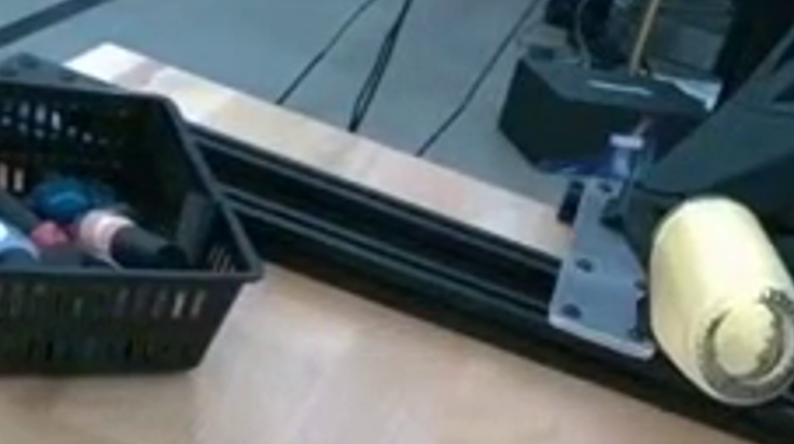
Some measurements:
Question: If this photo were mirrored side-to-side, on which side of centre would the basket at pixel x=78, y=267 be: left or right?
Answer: right

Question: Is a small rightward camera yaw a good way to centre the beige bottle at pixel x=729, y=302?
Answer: yes

